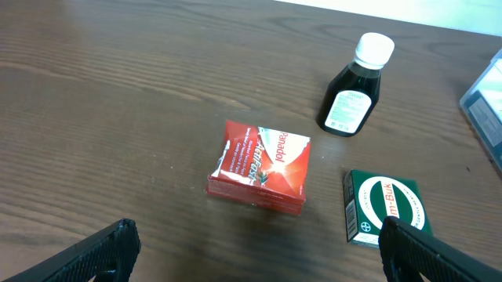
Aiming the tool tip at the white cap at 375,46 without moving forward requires 11.0 cm right and 4.9 cm up.
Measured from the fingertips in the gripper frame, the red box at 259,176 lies 0.6 cm right, 5.0 cm down and 11.1 cm forward.
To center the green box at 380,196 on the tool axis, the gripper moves 11.2 cm right and 6.8 cm down.
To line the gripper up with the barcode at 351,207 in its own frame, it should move 8.7 cm right and 7.8 cm down.
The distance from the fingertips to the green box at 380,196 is 16.9 cm.
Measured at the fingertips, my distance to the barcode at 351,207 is 15.7 cm.
